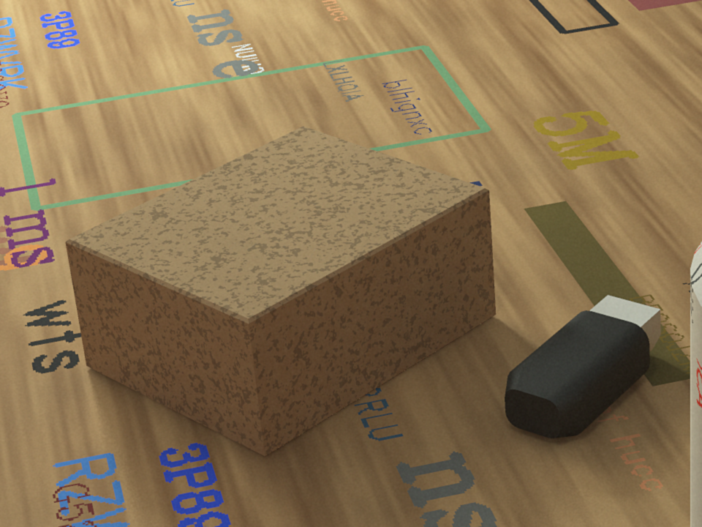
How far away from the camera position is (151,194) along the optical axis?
0.622 meters

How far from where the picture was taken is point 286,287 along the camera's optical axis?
0.479 metres

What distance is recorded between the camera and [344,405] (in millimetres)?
500

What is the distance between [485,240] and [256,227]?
6.2 cm

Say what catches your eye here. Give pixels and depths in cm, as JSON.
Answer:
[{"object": "box", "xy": [284, 284], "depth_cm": 48.0}]

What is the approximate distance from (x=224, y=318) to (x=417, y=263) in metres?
0.059

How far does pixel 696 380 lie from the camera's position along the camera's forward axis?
0.331 m

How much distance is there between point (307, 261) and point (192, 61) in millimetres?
244

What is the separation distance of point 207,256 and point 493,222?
4.70 inches

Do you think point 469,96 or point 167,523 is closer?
point 167,523

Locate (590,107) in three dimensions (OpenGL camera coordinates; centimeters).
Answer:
(8.0, 5.2, -65.3)

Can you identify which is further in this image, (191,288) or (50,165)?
(50,165)

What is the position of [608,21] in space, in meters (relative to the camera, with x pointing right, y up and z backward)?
(0.094, 0.088, -0.719)

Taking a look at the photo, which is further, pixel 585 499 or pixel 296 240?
pixel 296 240

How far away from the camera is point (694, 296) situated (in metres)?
0.325

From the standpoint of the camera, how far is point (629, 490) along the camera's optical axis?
460 mm

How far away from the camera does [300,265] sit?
1.602ft

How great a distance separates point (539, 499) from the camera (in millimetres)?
460
